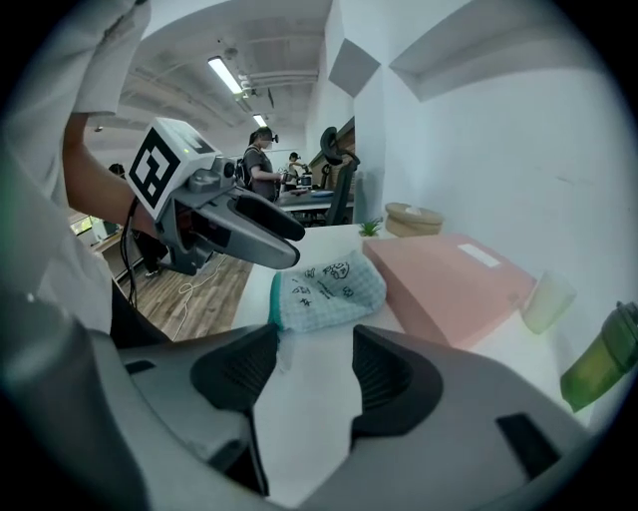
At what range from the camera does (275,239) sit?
0.13m

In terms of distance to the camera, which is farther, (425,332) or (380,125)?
(380,125)

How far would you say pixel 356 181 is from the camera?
3.027ft

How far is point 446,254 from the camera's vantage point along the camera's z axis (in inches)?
9.35

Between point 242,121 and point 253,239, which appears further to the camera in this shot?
point 242,121

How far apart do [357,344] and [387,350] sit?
30mm

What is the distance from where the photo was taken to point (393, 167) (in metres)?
0.57

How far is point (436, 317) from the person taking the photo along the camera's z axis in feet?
0.42

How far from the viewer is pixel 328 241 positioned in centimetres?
46.4

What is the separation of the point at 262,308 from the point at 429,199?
757 millimetres

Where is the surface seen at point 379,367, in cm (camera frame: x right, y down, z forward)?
(3.1, 5.7, 6.1)

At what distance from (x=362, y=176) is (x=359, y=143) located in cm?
21.2

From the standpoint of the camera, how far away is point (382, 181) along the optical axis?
62.1cm

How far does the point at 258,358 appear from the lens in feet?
0.24

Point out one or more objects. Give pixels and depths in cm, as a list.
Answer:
- pouch [328,290]: 24.2 cm

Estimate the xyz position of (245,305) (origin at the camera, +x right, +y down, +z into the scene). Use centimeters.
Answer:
(-12.2, 9.0, 23.5)

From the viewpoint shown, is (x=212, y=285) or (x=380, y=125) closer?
(x=380, y=125)

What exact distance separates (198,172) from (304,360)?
0.764ft
